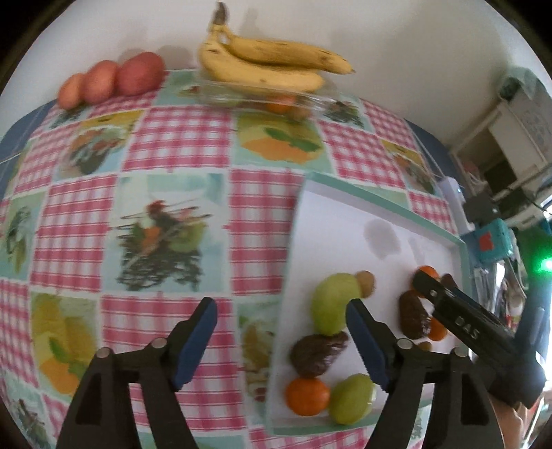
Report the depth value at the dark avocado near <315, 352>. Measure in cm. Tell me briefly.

Approximately 13.8 centimeters.

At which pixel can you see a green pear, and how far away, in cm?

<329, 305>, 15.0 centimeters

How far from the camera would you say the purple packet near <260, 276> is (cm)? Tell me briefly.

I can't answer that: there isn't a purple packet in the photo.

